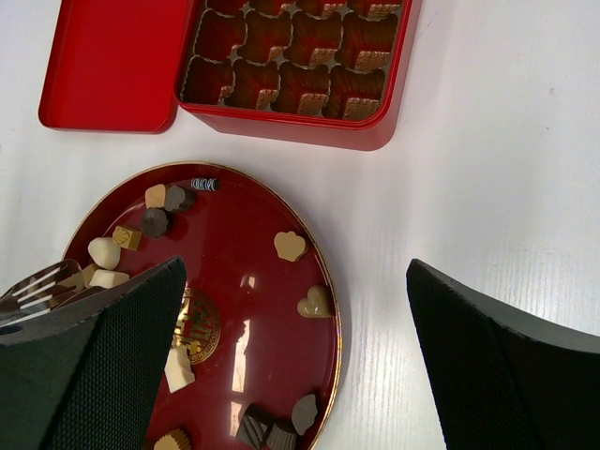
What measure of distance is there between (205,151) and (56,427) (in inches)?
12.31

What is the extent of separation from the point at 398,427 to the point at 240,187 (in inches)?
9.38

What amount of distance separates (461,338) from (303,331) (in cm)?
21.8

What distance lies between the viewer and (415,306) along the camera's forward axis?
14.1 centimetres

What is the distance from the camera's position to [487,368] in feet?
0.286

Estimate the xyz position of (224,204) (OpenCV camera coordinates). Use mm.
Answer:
(-72, -18, 344)

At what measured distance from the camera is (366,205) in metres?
0.306

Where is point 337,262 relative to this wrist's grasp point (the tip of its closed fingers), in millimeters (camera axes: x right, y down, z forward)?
(33, 14, 159)

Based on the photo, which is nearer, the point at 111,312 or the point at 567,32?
the point at 111,312

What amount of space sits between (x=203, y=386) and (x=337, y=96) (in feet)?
0.915

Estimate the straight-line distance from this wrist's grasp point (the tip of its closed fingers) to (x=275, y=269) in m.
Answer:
0.174

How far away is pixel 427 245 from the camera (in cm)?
28.7

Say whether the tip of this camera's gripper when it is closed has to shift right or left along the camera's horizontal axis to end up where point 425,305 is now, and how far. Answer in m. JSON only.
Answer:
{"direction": "right", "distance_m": 0.047}

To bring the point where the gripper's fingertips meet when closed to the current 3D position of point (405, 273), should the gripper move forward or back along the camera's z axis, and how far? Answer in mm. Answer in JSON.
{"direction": "forward", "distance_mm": 141}

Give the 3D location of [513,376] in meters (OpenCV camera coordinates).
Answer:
(0.045, 0.032, 0.076)

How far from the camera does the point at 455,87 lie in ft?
0.963

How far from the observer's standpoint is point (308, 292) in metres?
0.303

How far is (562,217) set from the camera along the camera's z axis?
26.1cm

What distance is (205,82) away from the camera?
1.067 feet

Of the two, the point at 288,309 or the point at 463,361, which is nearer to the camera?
the point at 463,361

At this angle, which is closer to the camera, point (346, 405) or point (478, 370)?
point (478, 370)

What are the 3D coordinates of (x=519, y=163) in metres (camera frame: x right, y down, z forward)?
(0.164, -0.046, 0.273)

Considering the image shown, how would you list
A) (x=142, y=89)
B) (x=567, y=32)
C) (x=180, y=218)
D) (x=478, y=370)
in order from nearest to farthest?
(x=478, y=370), (x=567, y=32), (x=180, y=218), (x=142, y=89)

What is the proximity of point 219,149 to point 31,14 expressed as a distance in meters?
0.350

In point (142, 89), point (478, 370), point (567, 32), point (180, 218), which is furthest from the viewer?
point (142, 89)

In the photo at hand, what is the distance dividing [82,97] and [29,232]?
0.557 feet

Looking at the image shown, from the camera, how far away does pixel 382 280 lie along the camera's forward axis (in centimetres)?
29.5
